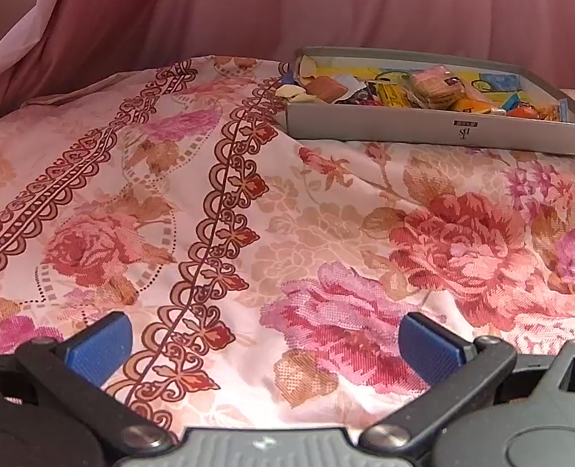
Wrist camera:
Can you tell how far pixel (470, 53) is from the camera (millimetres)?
approx. 660 mm
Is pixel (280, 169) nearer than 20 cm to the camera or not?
no
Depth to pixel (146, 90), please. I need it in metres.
approx. 0.536 m
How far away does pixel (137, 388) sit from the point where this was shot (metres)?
approx. 0.180 m
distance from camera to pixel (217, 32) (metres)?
approx. 0.617 m
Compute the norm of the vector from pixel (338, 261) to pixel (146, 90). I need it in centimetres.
approx. 39.7 cm
